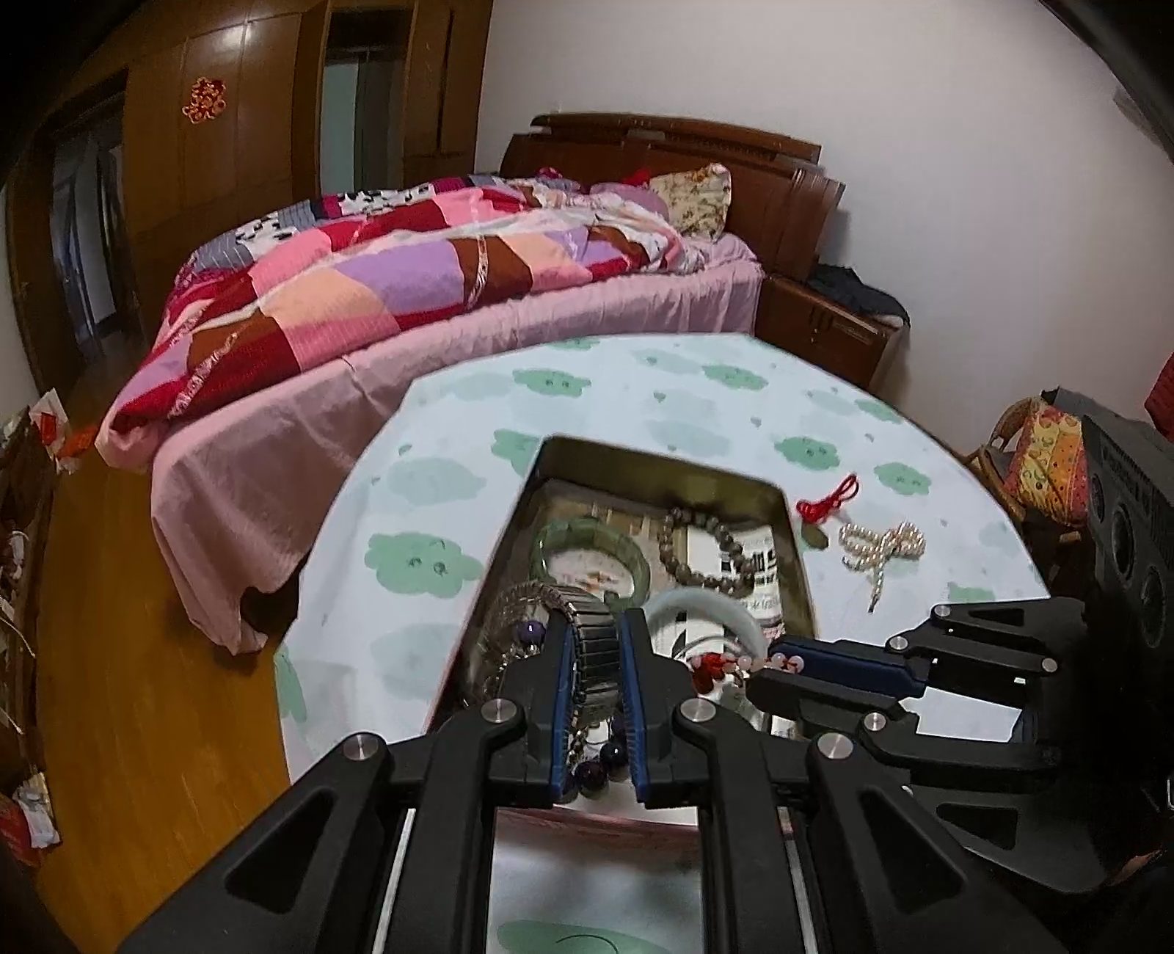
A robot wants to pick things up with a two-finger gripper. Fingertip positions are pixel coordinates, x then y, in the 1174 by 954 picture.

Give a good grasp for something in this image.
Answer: [[819, 479], [856, 530]]

